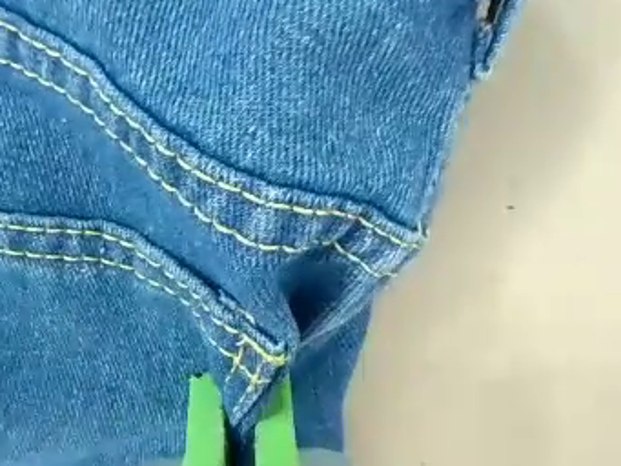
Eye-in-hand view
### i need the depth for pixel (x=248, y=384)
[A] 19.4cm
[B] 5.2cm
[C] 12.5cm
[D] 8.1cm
C

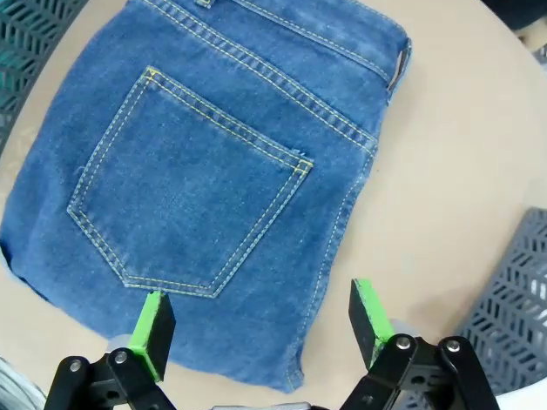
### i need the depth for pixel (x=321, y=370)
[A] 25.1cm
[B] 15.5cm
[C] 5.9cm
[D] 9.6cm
A

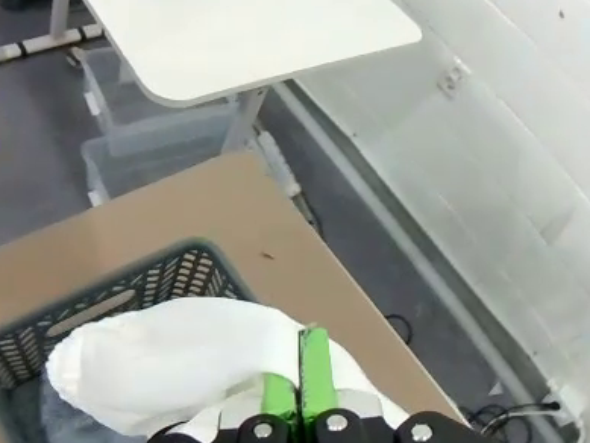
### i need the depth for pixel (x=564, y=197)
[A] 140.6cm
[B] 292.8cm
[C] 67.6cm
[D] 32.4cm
A

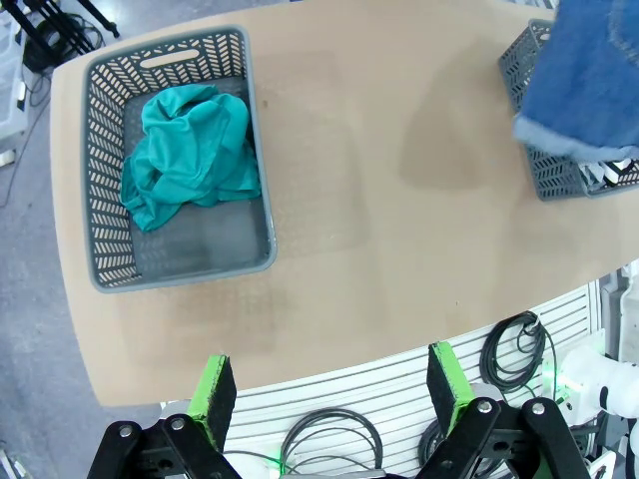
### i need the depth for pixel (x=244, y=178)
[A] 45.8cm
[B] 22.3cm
A

